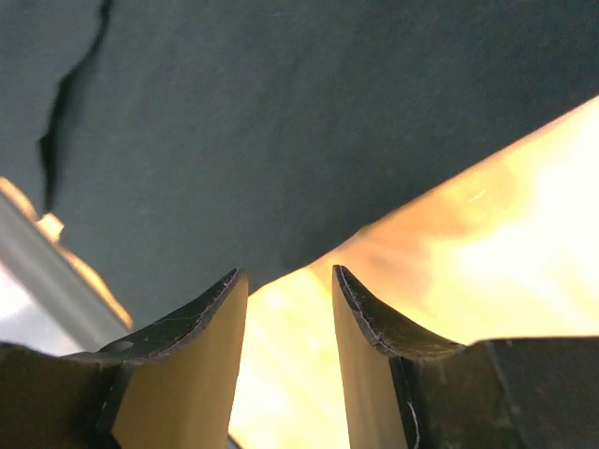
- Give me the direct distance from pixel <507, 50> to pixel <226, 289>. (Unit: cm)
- roughly 10.8cm
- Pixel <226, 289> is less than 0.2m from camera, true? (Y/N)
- Y
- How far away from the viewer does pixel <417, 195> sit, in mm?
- roughly 140mm
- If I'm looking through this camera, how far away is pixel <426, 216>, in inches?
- roughly 5.7in
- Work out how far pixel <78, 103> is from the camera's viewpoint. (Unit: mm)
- roughly 209mm
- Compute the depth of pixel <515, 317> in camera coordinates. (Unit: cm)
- roughly 14.9cm
